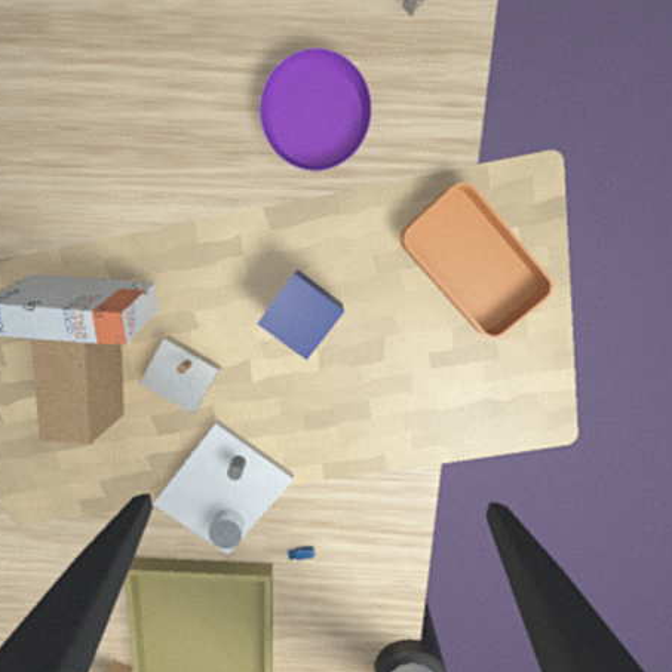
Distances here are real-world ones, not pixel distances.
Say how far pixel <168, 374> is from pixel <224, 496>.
Approximately 155 mm.
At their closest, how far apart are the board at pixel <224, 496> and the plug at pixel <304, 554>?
Approximately 54 mm.
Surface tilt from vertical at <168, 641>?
Approximately 90°.
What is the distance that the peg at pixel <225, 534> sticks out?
Approximately 19 mm.
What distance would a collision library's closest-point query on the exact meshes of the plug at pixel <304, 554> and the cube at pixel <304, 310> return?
Approximately 245 mm.
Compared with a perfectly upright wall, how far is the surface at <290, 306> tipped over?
Approximately 90°.
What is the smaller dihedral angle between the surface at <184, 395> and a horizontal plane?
Approximately 0°.
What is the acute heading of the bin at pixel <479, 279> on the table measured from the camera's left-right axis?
Approximately 47°.
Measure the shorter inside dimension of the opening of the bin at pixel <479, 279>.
Approximately 75 mm.
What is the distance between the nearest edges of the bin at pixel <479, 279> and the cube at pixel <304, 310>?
Approximately 81 mm.
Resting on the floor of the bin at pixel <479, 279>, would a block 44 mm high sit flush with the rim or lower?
No.
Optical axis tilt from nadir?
Approximately 13°.
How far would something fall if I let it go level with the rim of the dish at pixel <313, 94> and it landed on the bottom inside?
Approximately 18 mm.
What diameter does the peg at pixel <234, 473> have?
Approximately 17 mm.
